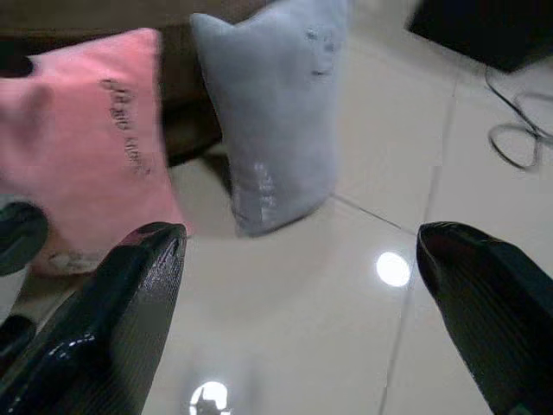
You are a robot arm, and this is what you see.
Checking: how far is the surface at 14,177 from the surface at 463,281? Answer: about 18.9 inches
The surface at 369,173 or the surface at 14,176, which one's closer? Answer: the surface at 14,176
please estimate depth for the surface at 48,103 Answer: about 14.5 inches
Estimate how far from the lens the surface at 101,47 is. Answer: about 15.1 inches
Which is farther from the spot the photo was taken from, the surface at 549,230 or the surface at 463,281? Answer: the surface at 549,230
how far away is the surface at 14,176 from the surface at 369,173 Answer: about 27.3 inches
Give me the direct distance from the surface at 48,103 to the surface at 101,47. Answer: about 3.2 inches
I want to know how far the surface at 14,177 is from the camera. Answer: about 16.2 inches
